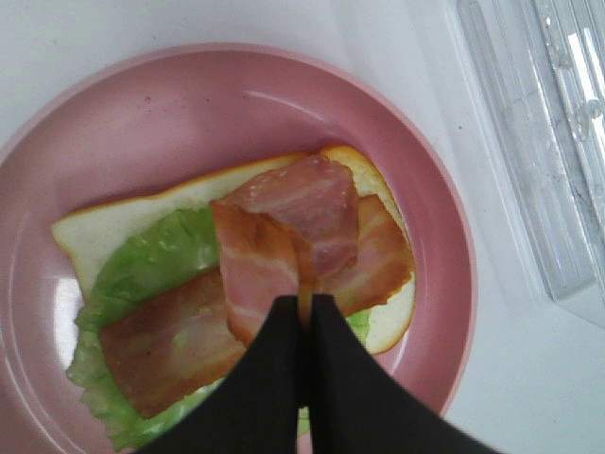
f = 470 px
Prompt: Which object has the greater depth, the point at (113, 253) or the point at (314, 392)?
Response: the point at (113, 253)

Prompt: Please give distance of the point at (314, 392) from the point at (71, 372).
Response: 4.7 inches

Prompt: Next: the point at (95, 105) or the point at (345, 429), which is closer to the camera?
Response: the point at (345, 429)

Prompt: distance from camera to the point at (347, 184)?
Response: 7.5 inches

Prompt: Which of the point at (423, 33) or the point at (71, 372) is the shorter distance from the camera?
Response: the point at (71, 372)

